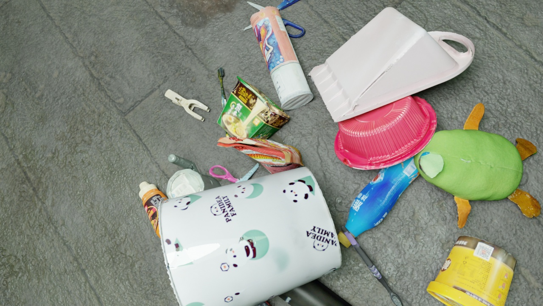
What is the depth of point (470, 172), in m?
0.64
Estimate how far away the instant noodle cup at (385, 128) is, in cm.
71.7
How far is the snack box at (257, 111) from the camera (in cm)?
80.9
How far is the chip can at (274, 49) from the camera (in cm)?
83.3
